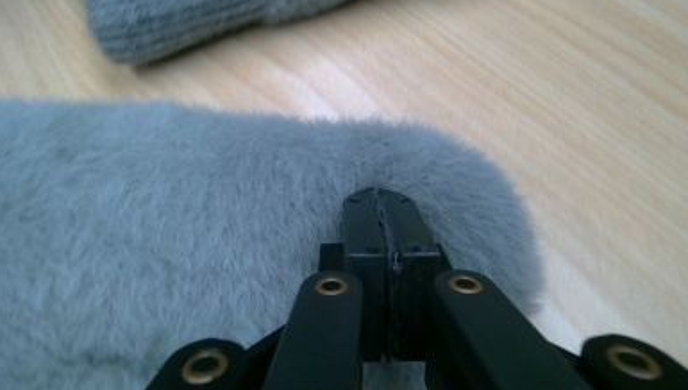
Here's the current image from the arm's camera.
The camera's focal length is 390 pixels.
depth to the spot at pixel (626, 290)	11.7 cm
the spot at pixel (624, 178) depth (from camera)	13.4 cm
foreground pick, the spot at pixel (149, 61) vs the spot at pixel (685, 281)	the spot at pixel (685, 281)
